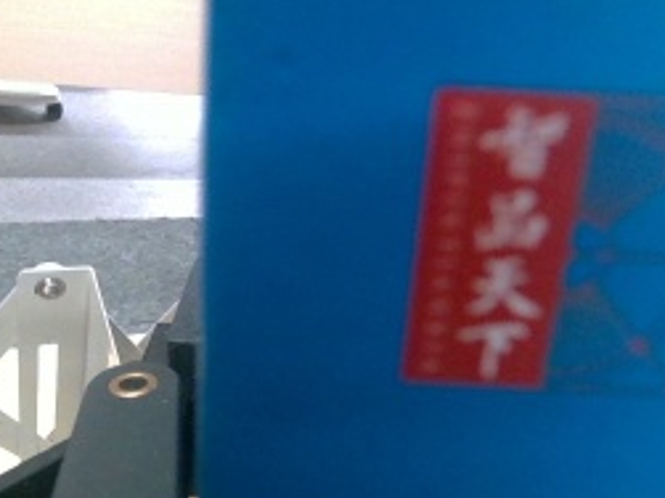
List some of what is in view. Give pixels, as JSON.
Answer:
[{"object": "blue book", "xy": [515, 260]}]

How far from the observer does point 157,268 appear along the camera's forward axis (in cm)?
136.9

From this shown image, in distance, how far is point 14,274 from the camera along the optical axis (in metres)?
1.207

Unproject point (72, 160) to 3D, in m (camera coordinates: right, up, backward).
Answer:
(-0.762, 0.261, -1.617)

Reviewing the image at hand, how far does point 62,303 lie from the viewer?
187 millimetres

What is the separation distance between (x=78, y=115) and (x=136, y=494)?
1.996 m

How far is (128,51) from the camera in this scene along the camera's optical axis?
1285 mm

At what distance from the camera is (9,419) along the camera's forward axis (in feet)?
0.694

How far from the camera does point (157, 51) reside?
4.318ft

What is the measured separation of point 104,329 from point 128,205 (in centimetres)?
143.3

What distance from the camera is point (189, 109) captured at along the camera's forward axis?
81.66 inches

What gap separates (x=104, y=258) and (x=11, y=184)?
37.4 centimetres

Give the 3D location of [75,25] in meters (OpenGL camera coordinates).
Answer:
(-0.558, 0.486, -1.198)

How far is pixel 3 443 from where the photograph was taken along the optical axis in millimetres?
218
